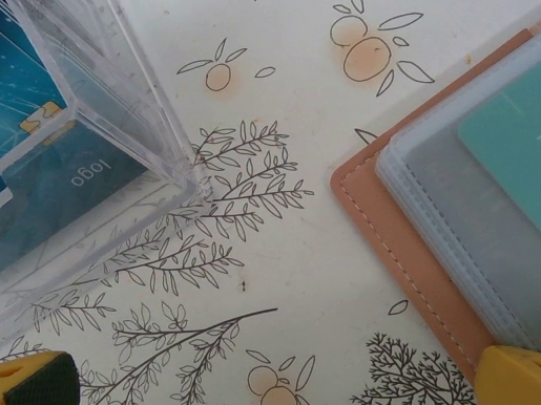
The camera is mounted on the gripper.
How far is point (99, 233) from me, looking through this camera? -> 13.0 cm
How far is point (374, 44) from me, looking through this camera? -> 11.2 cm
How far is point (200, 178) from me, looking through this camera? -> 12.1 cm
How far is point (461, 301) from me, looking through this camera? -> 9.8 cm
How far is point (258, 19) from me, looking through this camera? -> 12.3 cm
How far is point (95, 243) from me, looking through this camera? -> 13.0 cm
